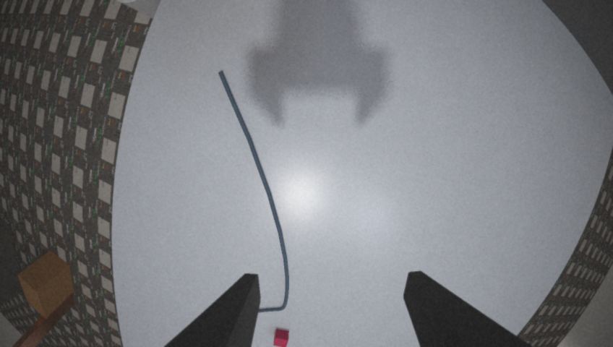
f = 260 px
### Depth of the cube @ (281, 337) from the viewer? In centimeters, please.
32.3 centimeters

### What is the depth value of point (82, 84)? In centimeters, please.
100.3 centimeters

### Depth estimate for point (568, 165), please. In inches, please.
11.1 inches

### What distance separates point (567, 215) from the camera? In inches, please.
12.1 inches

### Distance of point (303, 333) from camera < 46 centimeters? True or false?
true

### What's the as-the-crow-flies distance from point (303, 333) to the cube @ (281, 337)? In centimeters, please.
3.8 centimeters

